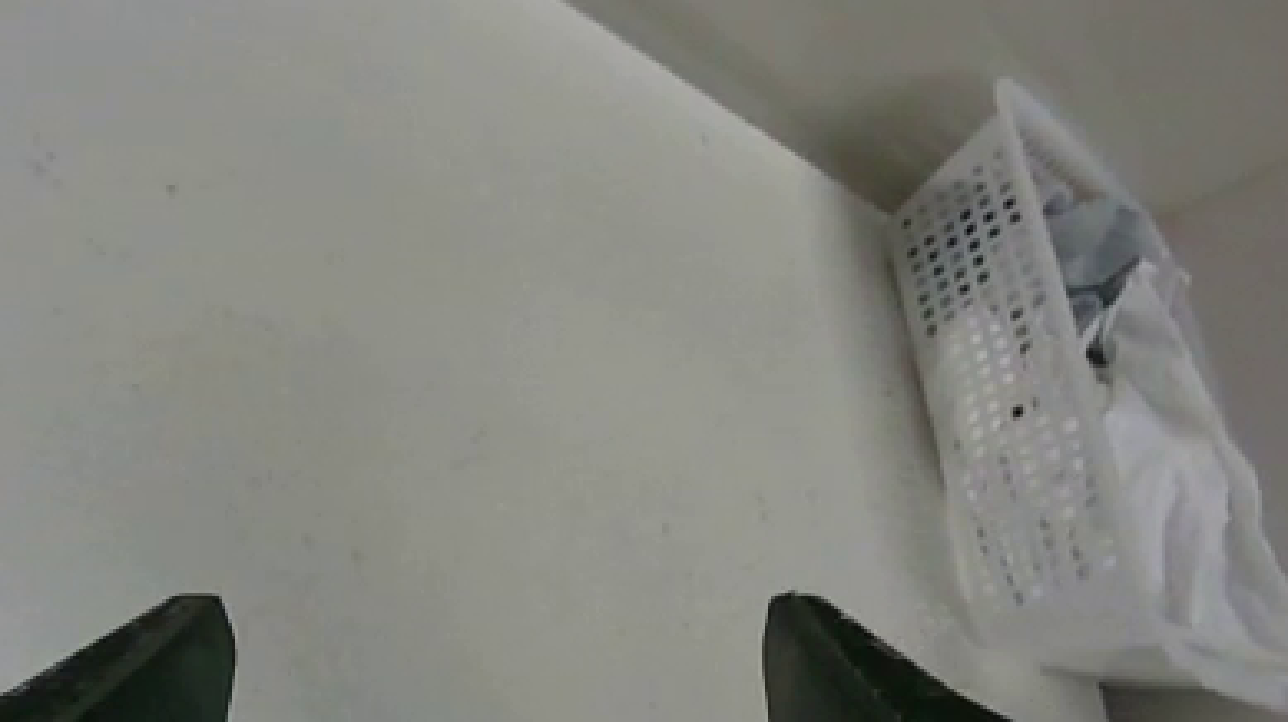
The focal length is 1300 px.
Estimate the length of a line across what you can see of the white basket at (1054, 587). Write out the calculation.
True size ≈ 30.7 cm
Opposite edges: (996, 111), (1047, 665)
Size in pixels = √((1047 − 996)² + (665 − 111)²) = 556 px
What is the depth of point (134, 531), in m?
0.355
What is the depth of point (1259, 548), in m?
0.775
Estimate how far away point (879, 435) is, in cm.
68.9
